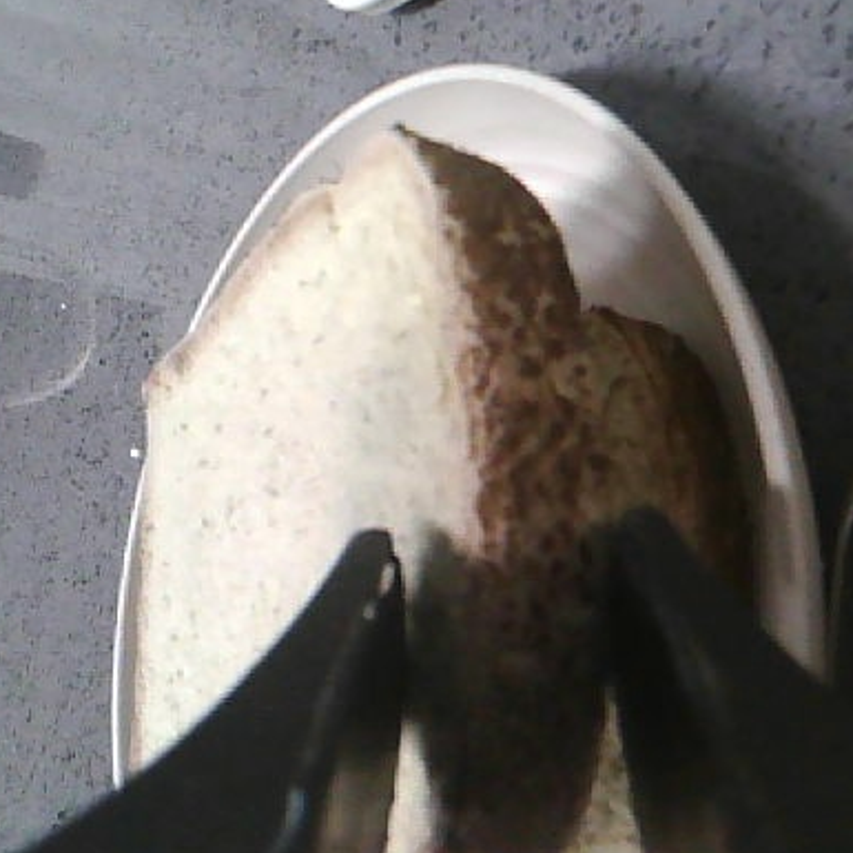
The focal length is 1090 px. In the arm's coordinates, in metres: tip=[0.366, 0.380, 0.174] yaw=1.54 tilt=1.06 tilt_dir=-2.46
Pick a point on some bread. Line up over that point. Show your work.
Bread: at (402, 371)
Where the gripper would land: (795, 624)
Error right in the image ≈ -0.001 m
Error up in the image ≈ 0.024 m
Image right, in the arm's axes = (cos(yaw), sin(yaw)) = (cos(1.54), sin(1.54)) = (0.031, 1.000)
Image up, in the arm's axes = (-sin(yaw), cos(yaw)) = (-1.000, 0.031)
Move = error right * image right + error up * image up = -0.001 * (0.031, 1.000) + 0.024 * (-1.000, 0.031) = (-0.024, 0.000) m
Goal = tip + move = (0.366, 0.380) + (-0.024, 0.000) = (0.342, 0.380) m
Length of the move = sqrt((-0.024)^2 + 0.000^2) = 0.024 m
Lined up to begin with (within 0.02 m)? 0.024 >= 0.02, so no
